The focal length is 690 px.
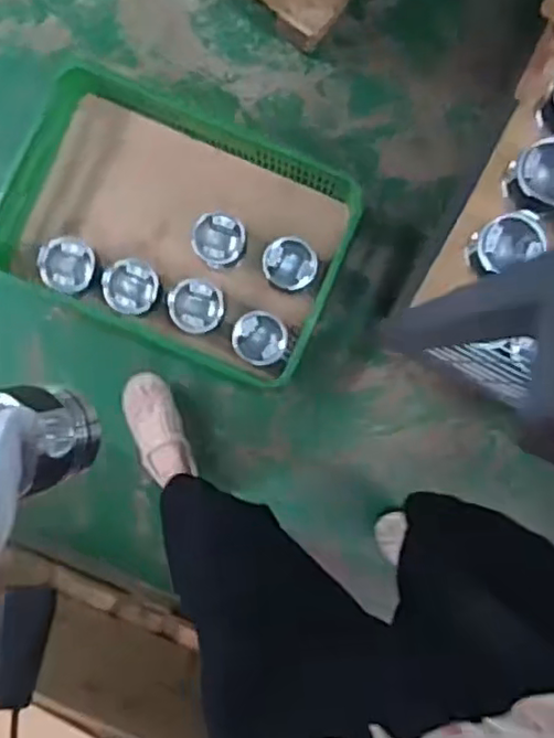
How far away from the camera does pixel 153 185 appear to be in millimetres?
1377

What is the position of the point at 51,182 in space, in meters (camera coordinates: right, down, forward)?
(-0.438, -0.363, 1.344)

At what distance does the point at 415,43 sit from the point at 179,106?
48.9cm

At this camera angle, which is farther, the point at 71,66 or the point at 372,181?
the point at 372,181

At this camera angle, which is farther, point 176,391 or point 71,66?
point 176,391

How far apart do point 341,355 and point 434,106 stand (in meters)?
0.54

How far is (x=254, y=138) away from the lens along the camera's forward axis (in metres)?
1.38

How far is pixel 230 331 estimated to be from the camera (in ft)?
4.29

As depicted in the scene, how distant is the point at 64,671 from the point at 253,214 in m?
0.87

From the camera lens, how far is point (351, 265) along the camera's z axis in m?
1.37

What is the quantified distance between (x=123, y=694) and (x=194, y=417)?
0.55 m

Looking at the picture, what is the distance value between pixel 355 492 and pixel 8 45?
3.728 ft

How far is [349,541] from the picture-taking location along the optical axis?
1386 millimetres

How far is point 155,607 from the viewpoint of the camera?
1282 millimetres

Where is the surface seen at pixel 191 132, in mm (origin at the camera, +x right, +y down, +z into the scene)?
(-171, -472, 1369)

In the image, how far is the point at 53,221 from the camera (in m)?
1.35

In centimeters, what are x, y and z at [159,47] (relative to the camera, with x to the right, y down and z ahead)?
(-24.2, -66.2, 140.9)

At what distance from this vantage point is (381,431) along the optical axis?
1.41m

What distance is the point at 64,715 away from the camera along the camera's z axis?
0.89m

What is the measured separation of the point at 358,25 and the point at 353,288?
52.8cm
